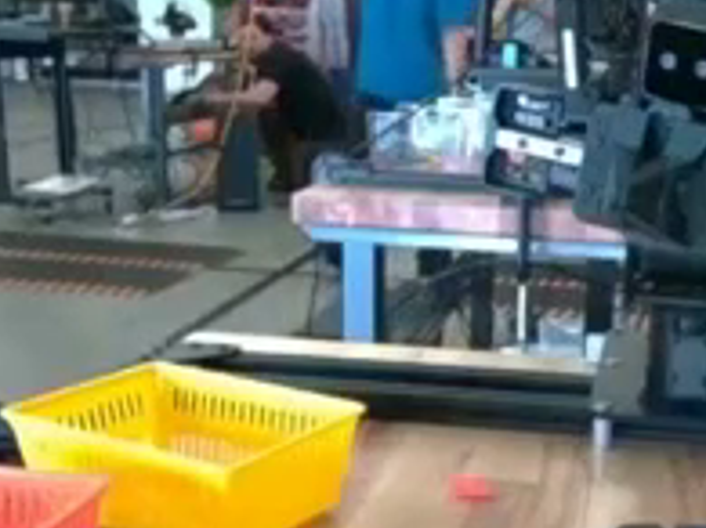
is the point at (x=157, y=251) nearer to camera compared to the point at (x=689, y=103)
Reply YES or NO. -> NO.
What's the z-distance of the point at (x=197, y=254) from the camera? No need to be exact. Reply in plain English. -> Maybe 5.0 m.
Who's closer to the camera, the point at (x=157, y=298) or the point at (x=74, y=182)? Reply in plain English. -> Closer: the point at (x=157, y=298)
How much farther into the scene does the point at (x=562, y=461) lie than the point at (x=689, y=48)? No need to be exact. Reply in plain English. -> Around 0.1 m deeper.
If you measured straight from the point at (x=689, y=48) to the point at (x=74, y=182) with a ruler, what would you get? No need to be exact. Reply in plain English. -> Just about 4.9 m.
